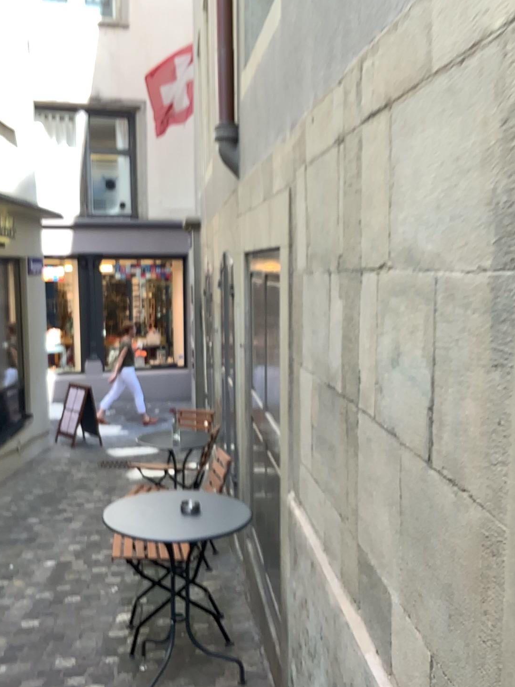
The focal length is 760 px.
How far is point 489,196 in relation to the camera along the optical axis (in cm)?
96

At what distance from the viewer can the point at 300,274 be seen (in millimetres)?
2344

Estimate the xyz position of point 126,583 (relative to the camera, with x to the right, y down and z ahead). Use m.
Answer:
(-0.77, 1.41, 4.42)

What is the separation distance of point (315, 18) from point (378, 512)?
132 cm

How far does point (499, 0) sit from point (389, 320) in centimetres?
62

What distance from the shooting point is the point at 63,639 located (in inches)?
142

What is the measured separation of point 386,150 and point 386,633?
2.99ft

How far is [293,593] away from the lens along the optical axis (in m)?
2.50

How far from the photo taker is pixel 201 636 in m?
3.54

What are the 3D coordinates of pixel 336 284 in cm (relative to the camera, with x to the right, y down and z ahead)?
(19, -14, 185)

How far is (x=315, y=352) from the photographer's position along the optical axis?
2153mm

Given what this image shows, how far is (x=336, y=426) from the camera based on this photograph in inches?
74.6

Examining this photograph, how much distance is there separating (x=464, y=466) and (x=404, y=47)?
71 cm

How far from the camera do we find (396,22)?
133 centimetres

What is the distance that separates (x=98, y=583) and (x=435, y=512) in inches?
144

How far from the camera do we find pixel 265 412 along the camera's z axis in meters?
3.72

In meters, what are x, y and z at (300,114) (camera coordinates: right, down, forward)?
(0.13, -0.68, 2.28)

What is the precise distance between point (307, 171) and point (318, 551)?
1075mm
